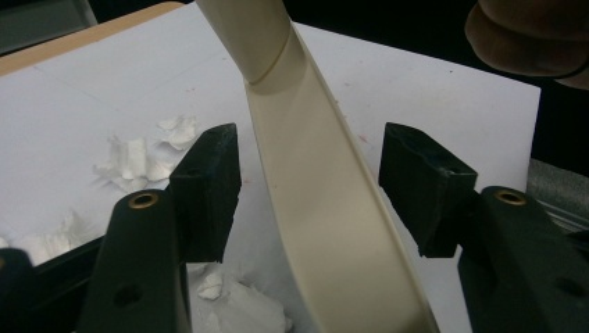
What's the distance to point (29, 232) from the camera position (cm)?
19.5 centimeters
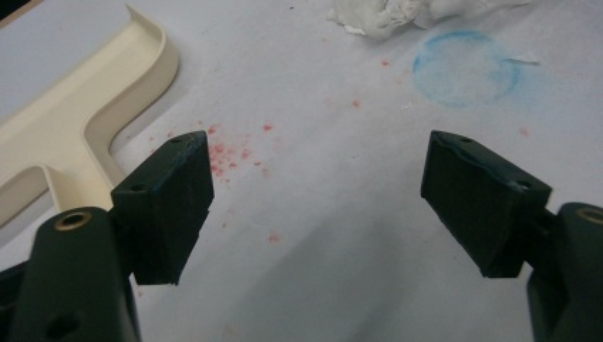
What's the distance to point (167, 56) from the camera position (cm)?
18.5 centimeters
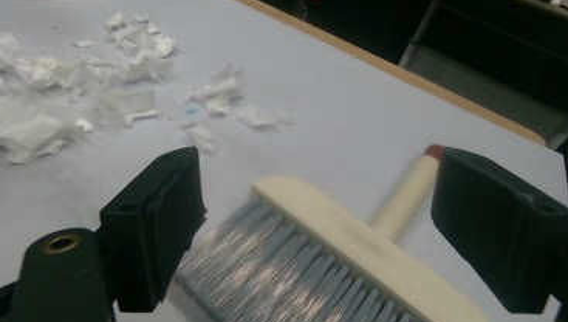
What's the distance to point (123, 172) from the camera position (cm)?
22.2 centimeters
